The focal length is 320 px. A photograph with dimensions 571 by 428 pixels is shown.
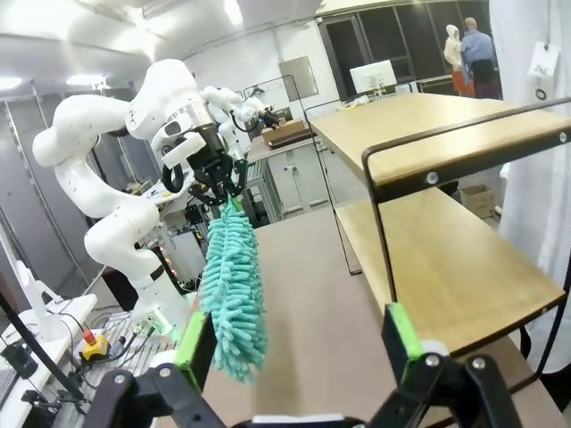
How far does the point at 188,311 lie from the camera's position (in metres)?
0.97

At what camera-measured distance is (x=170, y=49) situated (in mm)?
4465

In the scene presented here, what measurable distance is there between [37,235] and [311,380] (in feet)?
12.35

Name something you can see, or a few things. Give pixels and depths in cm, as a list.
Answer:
- shelf (446, 250): 39.3 cm

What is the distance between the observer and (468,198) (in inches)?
83.48

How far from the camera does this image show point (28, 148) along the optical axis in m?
2.83

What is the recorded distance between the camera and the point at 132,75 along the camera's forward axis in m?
4.51

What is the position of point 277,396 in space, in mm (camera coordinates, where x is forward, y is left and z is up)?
(453, 12, -274)

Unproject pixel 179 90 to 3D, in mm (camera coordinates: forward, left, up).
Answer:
(557, 203, 253)

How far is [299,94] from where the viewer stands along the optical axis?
19.175 feet

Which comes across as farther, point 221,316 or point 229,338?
point 221,316

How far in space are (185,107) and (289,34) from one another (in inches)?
233.02

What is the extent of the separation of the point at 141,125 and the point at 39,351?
53.5 cm

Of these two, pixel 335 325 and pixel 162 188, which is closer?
pixel 335 325

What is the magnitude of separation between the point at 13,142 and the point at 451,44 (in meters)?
6.59

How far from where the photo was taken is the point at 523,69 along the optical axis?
41.7 cm

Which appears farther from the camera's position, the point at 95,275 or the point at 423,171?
the point at 95,275

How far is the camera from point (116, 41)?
3.07 m
